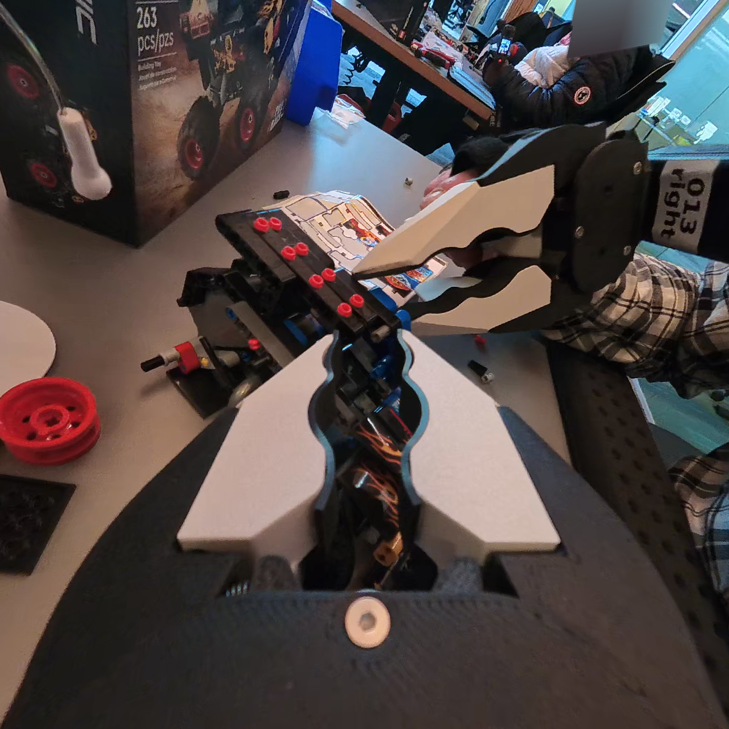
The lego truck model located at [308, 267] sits 14.7 cm from the camera.
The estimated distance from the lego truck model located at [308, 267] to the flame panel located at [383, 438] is 7.5 cm.
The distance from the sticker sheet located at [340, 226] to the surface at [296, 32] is 16.5 cm.
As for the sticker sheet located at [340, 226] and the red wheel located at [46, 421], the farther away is the sticker sheet.
